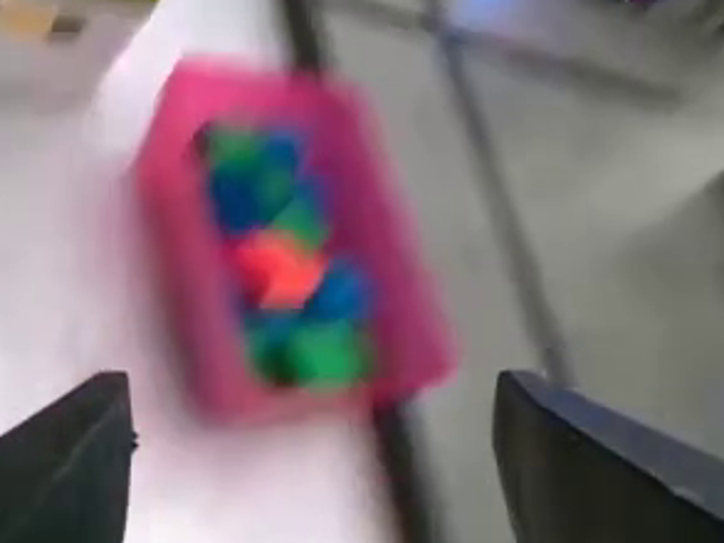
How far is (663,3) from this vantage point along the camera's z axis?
3.37 meters

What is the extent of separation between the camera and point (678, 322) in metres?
2.33

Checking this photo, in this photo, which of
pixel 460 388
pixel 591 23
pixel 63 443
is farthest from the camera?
pixel 591 23

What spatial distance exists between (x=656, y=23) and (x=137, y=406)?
10.661 feet

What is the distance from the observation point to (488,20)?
2534 mm

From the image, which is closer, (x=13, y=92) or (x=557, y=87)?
(x=13, y=92)

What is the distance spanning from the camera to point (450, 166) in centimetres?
207.9

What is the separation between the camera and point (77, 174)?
0.42 meters

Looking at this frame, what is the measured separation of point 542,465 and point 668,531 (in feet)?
0.07

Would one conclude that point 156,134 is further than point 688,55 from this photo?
No

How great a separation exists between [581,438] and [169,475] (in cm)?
31.5

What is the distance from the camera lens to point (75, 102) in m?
0.44

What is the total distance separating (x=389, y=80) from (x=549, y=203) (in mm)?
548

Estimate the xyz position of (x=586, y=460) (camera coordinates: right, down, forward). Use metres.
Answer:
(0.023, 0.019, 0.087)

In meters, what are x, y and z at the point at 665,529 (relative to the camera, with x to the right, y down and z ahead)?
(0.026, 0.023, 0.075)

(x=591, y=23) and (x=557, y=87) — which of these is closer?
(x=557, y=87)

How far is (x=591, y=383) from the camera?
1989 millimetres

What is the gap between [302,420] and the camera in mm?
431

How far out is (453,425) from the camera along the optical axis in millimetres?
1676

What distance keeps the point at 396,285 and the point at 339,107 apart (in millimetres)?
112

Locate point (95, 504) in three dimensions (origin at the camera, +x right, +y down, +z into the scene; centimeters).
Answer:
(-2.8, 2.5, 8.2)

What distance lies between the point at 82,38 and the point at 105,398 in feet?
1.12

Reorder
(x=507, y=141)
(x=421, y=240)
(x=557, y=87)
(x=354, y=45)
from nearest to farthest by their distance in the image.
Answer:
(x=421, y=240) < (x=354, y=45) < (x=507, y=141) < (x=557, y=87)
